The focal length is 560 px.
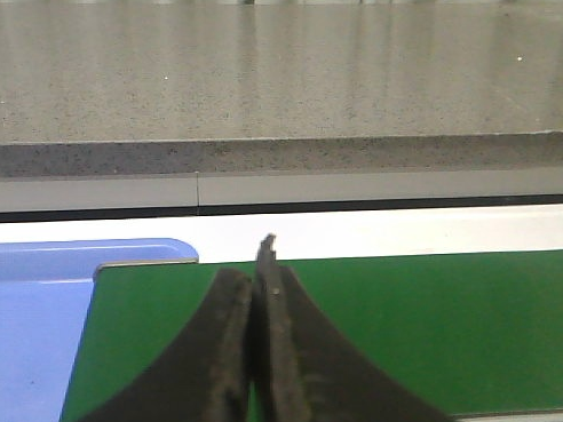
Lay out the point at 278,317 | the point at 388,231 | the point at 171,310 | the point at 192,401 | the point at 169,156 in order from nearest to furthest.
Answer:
the point at 192,401 → the point at 278,317 → the point at 171,310 → the point at 169,156 → the point at 388,231

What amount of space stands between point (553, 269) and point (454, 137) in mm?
200

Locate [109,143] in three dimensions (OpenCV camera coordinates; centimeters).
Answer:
(-17.1, -6.7, 55.0)

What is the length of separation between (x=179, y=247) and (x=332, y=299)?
172 millimetres

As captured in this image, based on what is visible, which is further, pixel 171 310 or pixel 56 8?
pixel 56 8

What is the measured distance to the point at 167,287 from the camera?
40.8 cm

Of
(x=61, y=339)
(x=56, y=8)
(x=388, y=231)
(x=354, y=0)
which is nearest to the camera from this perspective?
(x=61, y=339)

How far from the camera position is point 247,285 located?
0.330 feet

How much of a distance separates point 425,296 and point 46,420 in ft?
0.90

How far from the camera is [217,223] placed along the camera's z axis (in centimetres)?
60.2

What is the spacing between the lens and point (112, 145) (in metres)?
0.55

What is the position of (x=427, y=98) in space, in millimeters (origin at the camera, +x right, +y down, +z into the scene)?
(175, -135, 684)

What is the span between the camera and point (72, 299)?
0.49 metres

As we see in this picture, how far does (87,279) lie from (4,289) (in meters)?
0.07

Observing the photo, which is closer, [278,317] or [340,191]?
[278,317]

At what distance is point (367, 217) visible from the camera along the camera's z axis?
2.056 ft

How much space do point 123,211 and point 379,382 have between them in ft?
1.85

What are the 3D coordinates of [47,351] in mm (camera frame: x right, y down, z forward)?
(-181, 109, 438)

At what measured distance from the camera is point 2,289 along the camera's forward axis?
0.49 metres

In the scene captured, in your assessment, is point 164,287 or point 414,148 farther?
point 414,148

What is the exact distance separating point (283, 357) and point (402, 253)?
20.22 inches

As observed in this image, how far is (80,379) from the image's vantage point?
1.110 ft

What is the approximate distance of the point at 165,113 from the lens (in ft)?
2.02
